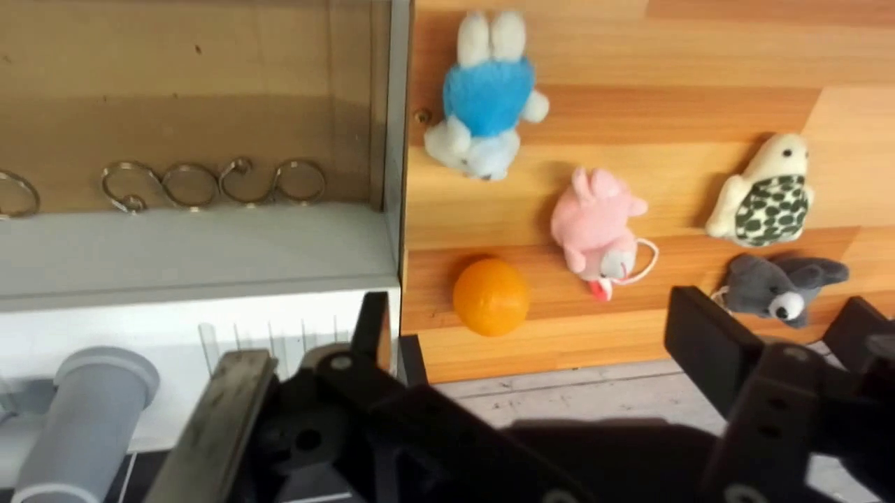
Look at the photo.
- Would the pink toy sit on the right once the photo is rotated through 180 degrees?
= no
- Would the pink toy have to move leftward in the picture to reach its centre?
= yes
- Reading the picture downward from its upper edge, which comes last, the orange at (x=489, y=297) or the pink toy?
= the orange
